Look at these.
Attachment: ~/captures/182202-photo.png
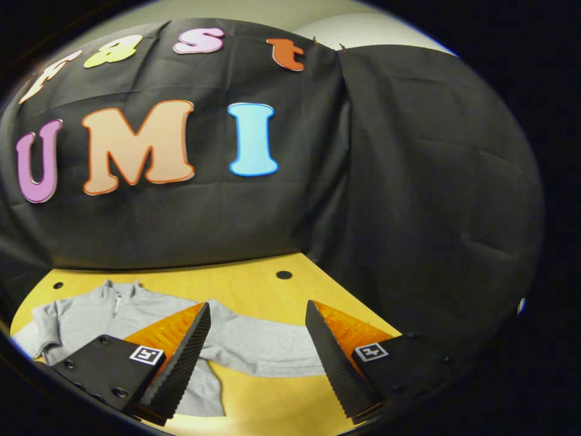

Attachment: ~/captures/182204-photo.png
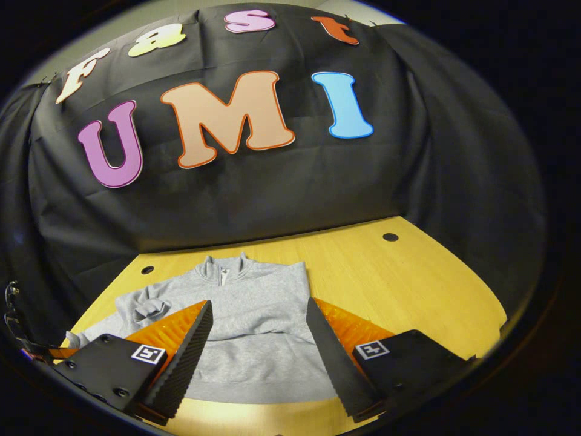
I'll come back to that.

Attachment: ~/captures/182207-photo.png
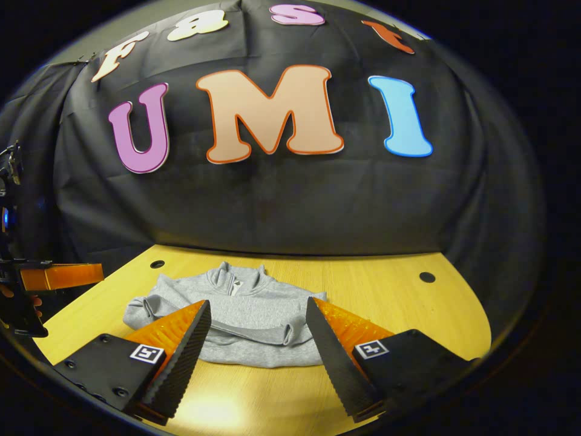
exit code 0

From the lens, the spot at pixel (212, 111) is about 42.5 cm away.
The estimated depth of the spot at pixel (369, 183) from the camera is 50.1 cm.
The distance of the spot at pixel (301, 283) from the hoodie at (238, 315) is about 18.8 cm.
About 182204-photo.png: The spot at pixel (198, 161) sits 51.5 cm from the camera.
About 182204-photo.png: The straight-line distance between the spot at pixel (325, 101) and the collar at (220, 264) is 69.0 cm.
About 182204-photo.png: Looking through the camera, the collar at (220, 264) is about 52.4 cm away.
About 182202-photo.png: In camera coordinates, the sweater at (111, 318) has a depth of 23.9 cm.
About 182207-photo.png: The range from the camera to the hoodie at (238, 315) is 31.6 cm.
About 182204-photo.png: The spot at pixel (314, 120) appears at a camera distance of 55.4 cm.
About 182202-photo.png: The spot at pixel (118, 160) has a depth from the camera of 38.7 cm.
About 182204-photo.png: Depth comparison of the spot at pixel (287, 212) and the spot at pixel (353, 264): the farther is the spot at pixel (287, 212).
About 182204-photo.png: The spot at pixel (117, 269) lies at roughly 52.5 cm from the camera.
